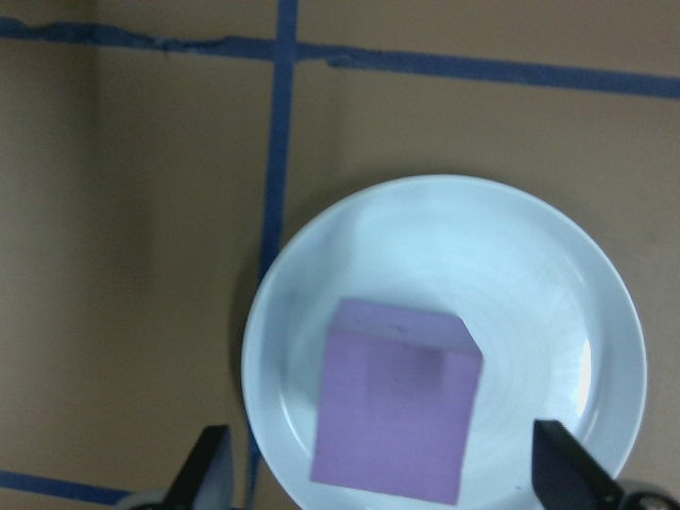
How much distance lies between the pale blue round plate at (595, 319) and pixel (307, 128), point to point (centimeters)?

16.8 centimeters

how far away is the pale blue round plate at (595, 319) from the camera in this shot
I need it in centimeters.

23.7 centimeters

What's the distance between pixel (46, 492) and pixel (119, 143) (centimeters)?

19.9 centimeters

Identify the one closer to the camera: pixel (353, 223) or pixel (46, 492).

Pixel (353, 223)

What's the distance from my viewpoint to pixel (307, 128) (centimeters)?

24.1 centimeters

